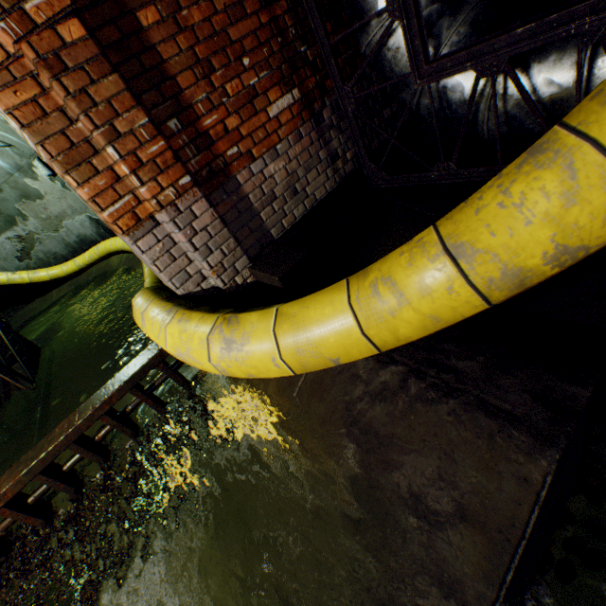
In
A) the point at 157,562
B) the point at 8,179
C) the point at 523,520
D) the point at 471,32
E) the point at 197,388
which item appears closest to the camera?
the point at 523,520

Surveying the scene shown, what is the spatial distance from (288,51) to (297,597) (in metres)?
3.71

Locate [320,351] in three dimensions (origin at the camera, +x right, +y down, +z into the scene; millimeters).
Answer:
(84, 235, 1460)

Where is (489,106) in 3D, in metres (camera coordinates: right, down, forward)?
(1.02, -1.07, 1.65)

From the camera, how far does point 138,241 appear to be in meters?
2.26

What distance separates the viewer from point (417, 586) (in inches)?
51.9

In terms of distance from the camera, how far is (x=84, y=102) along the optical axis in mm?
1781

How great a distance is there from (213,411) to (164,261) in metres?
1.38

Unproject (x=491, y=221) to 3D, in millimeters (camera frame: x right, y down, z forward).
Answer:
(625, -271, 1003)

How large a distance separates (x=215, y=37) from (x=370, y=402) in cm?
275

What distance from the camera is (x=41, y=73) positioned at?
5.60 ft

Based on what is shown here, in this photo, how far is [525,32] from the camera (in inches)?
51.8

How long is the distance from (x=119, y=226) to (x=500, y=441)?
2.59 metres

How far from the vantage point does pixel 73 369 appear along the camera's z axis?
5.32 m

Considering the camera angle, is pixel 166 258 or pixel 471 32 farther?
pixel 166 258

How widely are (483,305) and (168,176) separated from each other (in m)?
2.10

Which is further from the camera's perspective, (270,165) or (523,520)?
(270,165)

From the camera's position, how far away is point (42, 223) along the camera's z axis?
28.8 feet

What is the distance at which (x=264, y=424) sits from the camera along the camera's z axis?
232cm

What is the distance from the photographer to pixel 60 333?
7.32 metres

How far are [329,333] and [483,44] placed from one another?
1543mm

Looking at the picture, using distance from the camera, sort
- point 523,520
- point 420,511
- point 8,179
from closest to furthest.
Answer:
point 523,520
point 420,511
point 8,179

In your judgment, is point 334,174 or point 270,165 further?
point 334,174
